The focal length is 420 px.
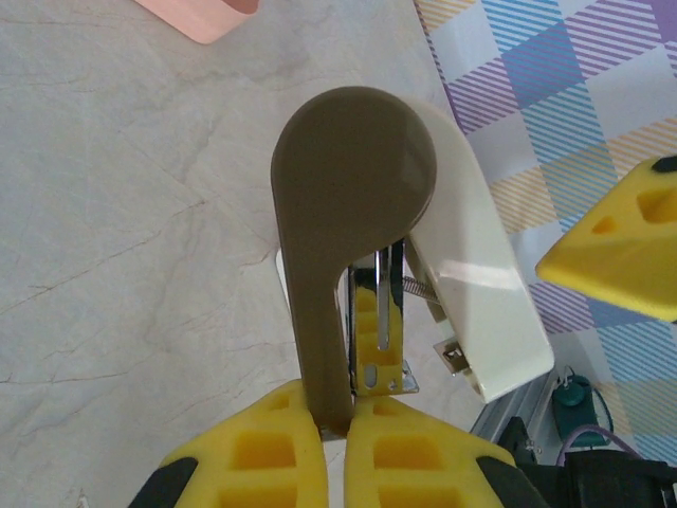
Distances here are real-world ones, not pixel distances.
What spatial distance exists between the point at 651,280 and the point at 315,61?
34.3cm

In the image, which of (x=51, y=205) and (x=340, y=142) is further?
(x=51, y=205)

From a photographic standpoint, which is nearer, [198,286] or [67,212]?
[67,212]

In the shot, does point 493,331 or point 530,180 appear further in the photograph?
point 530,180

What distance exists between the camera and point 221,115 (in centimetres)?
27.9

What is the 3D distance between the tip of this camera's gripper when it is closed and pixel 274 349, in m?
0.18

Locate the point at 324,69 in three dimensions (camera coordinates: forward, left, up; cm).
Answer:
(38.7, 0.8, 17.4)

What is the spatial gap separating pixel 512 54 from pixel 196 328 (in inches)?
24.14

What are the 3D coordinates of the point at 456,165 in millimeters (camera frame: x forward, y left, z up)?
(69, -21, 15)

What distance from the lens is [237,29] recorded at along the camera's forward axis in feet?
1.02

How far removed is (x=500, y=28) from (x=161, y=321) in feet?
2.10

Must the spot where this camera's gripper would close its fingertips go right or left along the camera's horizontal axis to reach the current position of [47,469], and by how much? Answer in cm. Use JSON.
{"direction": "left", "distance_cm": 11.5}

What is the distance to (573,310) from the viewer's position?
0.64 m

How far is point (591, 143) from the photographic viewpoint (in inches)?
22.71

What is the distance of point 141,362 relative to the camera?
0.20 m

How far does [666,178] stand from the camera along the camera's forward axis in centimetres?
10.7

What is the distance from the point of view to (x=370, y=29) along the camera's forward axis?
0.48 metres

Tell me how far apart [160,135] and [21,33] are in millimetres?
75

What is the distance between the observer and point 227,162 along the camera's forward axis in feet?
0.90

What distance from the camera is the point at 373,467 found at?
0.06m

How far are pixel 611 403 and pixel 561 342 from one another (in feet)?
0.38

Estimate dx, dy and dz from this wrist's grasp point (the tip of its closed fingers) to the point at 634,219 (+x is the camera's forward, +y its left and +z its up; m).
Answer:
(0.012, -0.076, 0.044)

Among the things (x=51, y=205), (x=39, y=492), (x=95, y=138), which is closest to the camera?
(x=39, y=492)

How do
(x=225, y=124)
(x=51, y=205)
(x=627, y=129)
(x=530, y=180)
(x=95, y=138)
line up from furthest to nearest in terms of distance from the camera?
(x=530, y=180) → (x=627, y=129) → (x=225, y=124) → (x=95, y=138) → (x=51, y=205)

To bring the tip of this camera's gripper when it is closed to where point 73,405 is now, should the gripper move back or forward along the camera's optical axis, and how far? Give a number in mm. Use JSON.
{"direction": "forward", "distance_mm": 83}

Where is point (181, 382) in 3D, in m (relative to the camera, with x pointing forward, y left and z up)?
(0.213, 0.078, -0.066)
